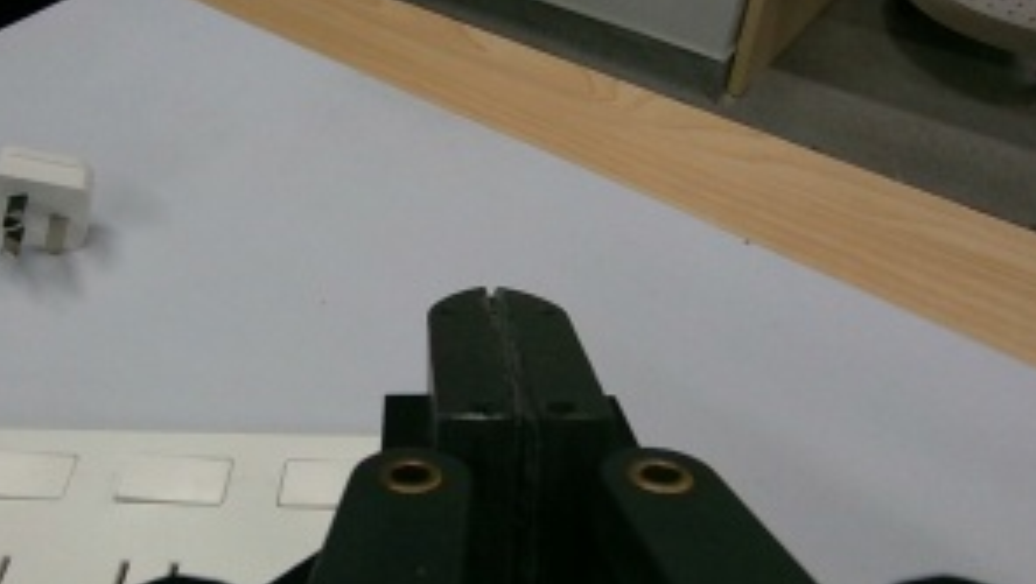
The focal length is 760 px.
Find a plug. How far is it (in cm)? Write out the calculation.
Pixel: (36, 190)
Edges: (31, 238), (45, 155)
Apparent span = √((45 - 31)² + (238 - 155)²) = 84 px
Real span ≈ 3.2 cm
Distance from the camera = focal length · real span / apparent span = 760 · 3.2 / 84 = 29.0 cm
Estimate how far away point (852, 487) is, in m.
0.22
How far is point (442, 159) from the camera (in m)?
0.33
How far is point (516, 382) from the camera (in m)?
0.08
